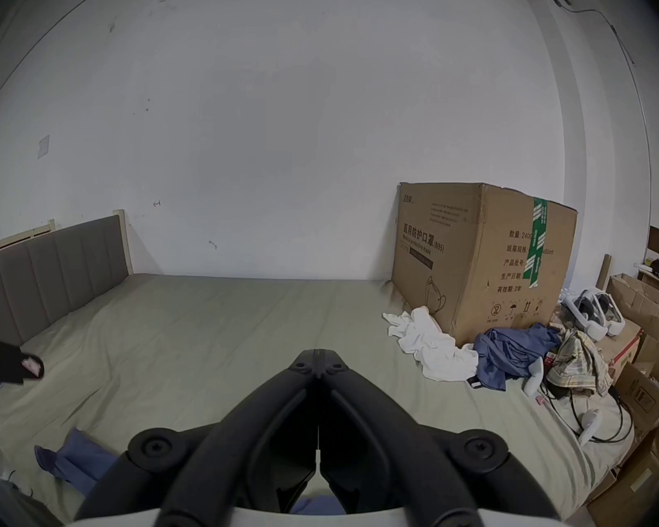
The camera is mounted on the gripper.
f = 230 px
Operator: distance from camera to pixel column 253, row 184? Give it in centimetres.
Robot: Approx. 102.7 centimetres
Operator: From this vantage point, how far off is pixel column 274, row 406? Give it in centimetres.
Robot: Approx. 6.6 centimetres
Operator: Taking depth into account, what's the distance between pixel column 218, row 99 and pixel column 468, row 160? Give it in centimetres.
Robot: Approx. 132.9 centimetres
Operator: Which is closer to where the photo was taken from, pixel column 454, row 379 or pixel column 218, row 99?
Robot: Pixel column 454, row 379
